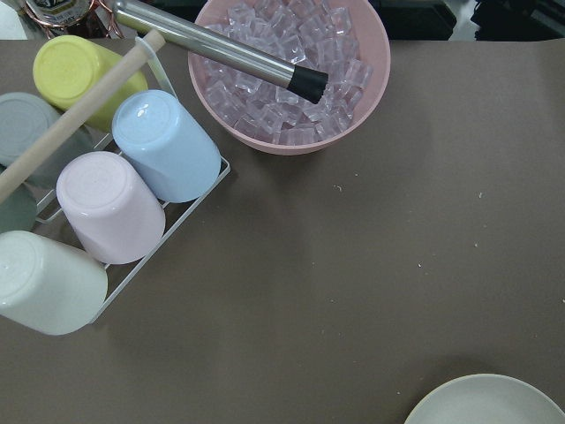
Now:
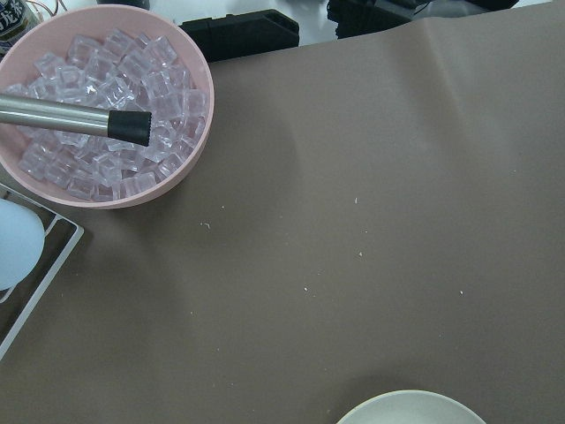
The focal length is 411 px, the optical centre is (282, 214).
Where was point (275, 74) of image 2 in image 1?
[424, 62]
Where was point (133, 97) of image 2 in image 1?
[305, 57]
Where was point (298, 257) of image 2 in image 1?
[417, 235]
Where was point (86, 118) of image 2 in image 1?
[273, 67]
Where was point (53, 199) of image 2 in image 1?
[236, 133]
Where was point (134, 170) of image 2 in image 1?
[292, 125]
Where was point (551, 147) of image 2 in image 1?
out of view
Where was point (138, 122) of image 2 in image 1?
[316, 81]
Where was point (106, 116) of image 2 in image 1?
[291, 69]
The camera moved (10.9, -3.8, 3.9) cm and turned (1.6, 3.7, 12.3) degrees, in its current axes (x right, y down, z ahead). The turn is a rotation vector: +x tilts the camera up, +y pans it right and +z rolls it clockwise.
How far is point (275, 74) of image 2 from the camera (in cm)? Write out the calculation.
Same point in image 1: (424, 62)
Lens distortion: small
With the camera's turn undone = (424, 62) rotated by (-1.6, -3.7, -12.3) degrees = (361, 54)
Shift in x = 361 - 275 = 86 px
Pixels from centre = 361 - 282 = 79 px
Depth = (focal length × move right - pixels from centre × move ahead) / shift = (411 × 10.9 - 79 × 3.9) / 86 = (4479.9 - 308.1) / 86 = 4171.8 / 86 = 48.5 cm
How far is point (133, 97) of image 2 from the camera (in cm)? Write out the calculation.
Same point in image 1: (305, 57)
Lens distortion: small
With the camera's turn undone = (305, 57) rotated by (-1.6, -3.7, -12.3) degrees = (246, 71)
Shift in x = 246 - 133 = 113 px
Pixels from centre = 246 - 282 = -36 px
Depth = (focal length × move right - pixels from centre × move ahead) / shift = (411 × 10.9 - (-36) × 3.9) / 113 = (4479.9 - (-140.4)) / 113 = 4620.3 / 113 = 40.9 cm
